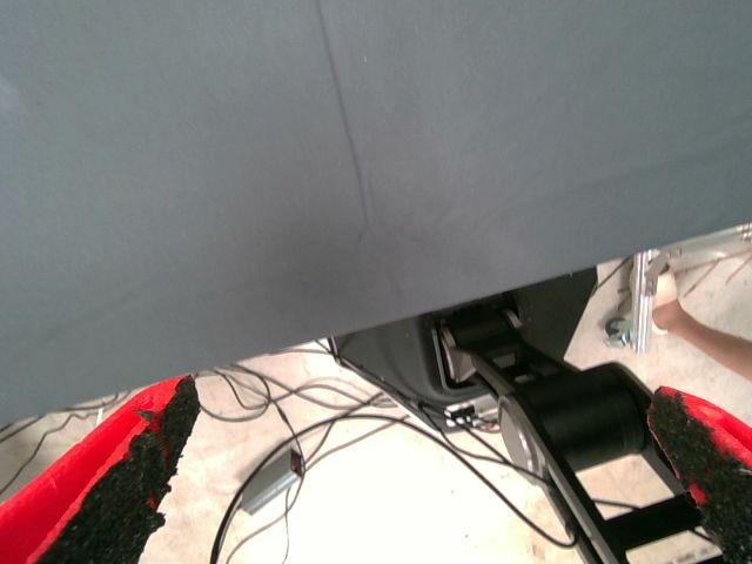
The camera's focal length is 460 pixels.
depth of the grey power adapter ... 144.0 centimetres
